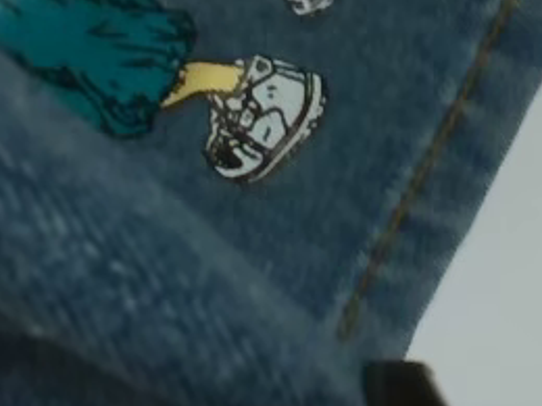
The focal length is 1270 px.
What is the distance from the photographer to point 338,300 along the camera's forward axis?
25.0 centimetres

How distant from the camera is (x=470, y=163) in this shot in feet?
0.839

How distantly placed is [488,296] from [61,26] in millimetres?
106

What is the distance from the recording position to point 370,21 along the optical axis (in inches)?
9.68

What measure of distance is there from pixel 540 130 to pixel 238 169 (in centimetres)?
6.8

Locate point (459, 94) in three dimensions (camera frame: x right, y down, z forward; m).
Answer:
(0.038, -0.022, 0.254)

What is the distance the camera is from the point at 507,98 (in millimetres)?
257

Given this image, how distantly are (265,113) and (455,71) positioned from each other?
0.041m

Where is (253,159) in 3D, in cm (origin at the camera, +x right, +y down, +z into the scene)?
(-0.3, -0.8, 24.1)

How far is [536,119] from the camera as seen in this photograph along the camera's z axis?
264mm

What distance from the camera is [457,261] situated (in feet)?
0.863

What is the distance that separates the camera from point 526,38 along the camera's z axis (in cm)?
25.7

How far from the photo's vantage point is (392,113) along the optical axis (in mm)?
250

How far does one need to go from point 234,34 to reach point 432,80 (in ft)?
0.140

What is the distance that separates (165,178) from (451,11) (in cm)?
6.7

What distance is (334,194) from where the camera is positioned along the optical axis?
24.8 centimetres

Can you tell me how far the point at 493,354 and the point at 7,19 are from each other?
12.3 cm

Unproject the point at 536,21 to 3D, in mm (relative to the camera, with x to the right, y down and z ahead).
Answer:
(54, -37, 257)
